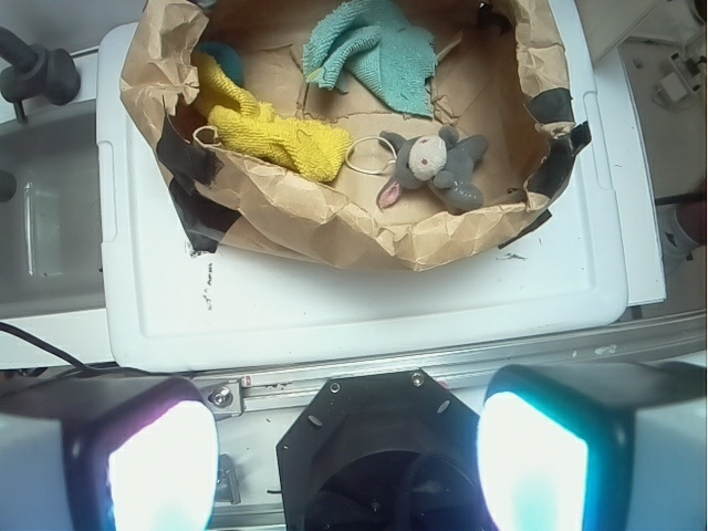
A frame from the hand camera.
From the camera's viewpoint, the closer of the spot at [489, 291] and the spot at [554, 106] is the spot at [554, 106].
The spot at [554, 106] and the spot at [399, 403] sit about 0.211 m from each other.
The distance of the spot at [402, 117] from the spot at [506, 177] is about 0.098 m.
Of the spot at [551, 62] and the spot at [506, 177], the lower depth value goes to the spot at [551, 62].
